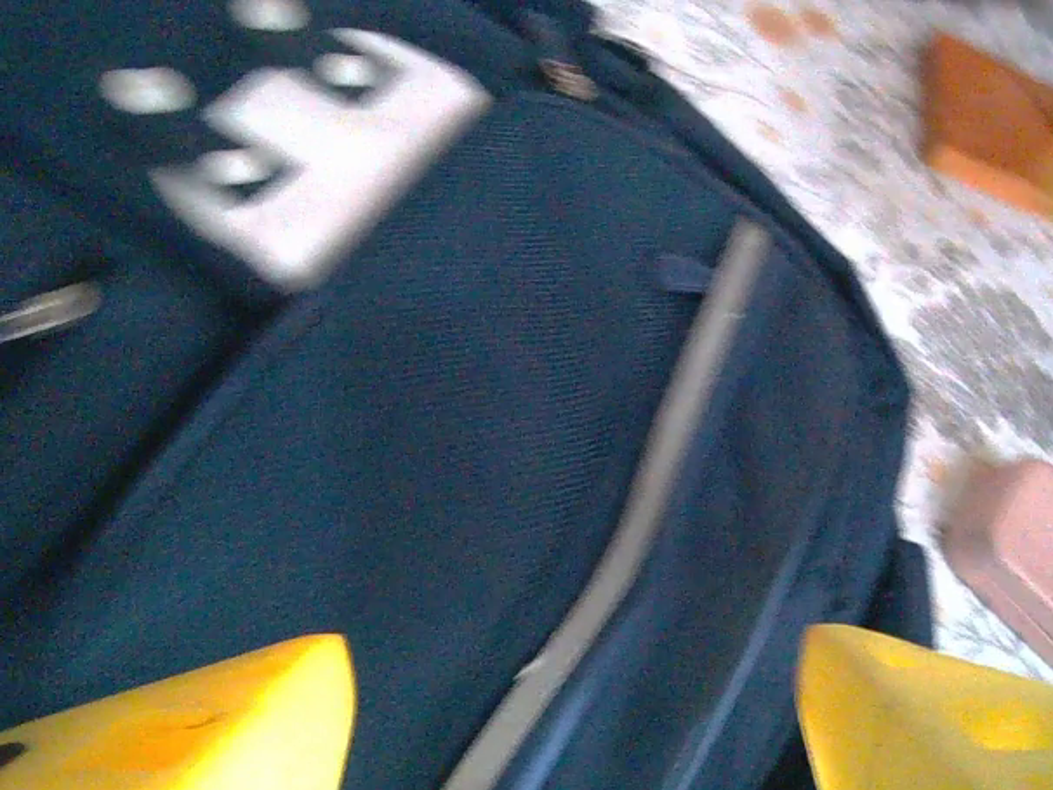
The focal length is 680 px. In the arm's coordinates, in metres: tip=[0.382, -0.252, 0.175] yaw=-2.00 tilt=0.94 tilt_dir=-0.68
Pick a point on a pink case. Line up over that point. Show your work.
Pink case: pixel (1029, 542)
Where the gripper would land: (452, 703)
Offset right in the image ≈ 0.255 m
Offset up in the image ≈ 0.067 m
Image right, in the arm's axes = (cos(yaw), sin(yaw)) = (cos(-2.00), sin(-2.00)) = (-0.416, -0.909)
Image up, in the arm's axes = (-sin(yaw), cos(yaw)) = (0.909, -0.416)
Move = offset right × image right + offset up × image up = 0.255 × (-0.416, -0.909) + 0.067 × (0.909, -0.416) = (-0.045, -0.260) m
Target = tip + move = (0.382, -0.252) + (-0.045, -0.260) = (0.337, -0.512) m
Length of the move = √((-0.045)² + (-0.260)²) = 0.264 m
Lined up before moving (within 0.02 m)? 0.264 ≥ 0.02, so no
